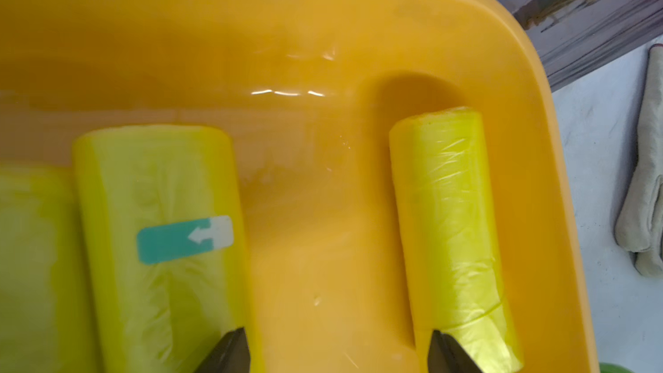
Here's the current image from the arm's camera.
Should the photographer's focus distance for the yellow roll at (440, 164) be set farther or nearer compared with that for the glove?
nearer
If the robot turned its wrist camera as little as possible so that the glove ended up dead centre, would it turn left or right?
right
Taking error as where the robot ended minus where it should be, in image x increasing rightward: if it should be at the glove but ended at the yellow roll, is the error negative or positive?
negative
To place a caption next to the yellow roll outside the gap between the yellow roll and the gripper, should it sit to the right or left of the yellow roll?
right
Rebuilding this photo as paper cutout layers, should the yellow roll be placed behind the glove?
no
